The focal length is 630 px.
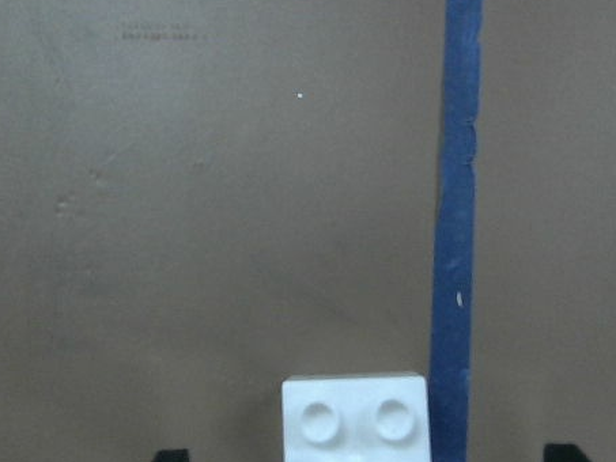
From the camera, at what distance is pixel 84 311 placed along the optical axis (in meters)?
0.163

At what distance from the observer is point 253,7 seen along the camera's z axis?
173 mm

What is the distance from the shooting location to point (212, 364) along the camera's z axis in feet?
0.522

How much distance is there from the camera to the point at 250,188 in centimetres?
16.6

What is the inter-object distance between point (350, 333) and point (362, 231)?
0.086 feet

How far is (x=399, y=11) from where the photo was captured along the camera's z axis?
0.171 m

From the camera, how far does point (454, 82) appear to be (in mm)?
167

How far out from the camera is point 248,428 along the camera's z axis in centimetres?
15.6

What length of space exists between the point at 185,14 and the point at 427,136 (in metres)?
0.074

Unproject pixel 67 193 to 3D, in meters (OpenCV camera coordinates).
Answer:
(-0.063, -0.010, 0.167)

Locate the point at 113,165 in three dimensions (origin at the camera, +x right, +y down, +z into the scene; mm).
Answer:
(-51, -17, 168)

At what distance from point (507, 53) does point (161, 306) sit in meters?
0.112

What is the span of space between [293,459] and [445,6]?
0.122m

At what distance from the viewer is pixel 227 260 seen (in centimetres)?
16.3

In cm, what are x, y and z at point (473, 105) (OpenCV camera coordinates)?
(4.4, -3.3, 16.6)

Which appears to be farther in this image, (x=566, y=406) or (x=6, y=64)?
(x=6, y=64)

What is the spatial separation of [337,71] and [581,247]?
0.078 m

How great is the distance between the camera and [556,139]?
16.4cm
